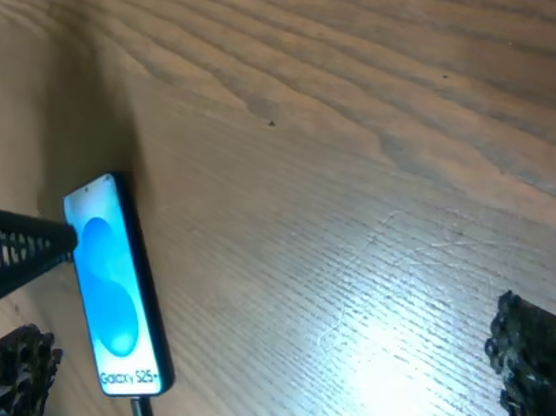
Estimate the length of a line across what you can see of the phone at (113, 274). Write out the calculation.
Actual size ~ 15.3 cm
Opposite edges: (93, 183), (140, 395)
Apparent size = sqrt((140 - 93)**2 + (395 - 183)**2) = 217 px
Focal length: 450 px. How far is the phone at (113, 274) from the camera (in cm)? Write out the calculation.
Distance from the camera = focal length * actual size / apparent size = 450 * 15.3 / 217 = 31.7 cm
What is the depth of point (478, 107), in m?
0.183
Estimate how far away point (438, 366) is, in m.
0.196
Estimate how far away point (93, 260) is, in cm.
32.9
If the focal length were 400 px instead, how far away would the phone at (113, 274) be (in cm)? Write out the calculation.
Distance from the camera = focal length * actual size / apparent size = 400 * 15.3 / 217 = 28.2 cm
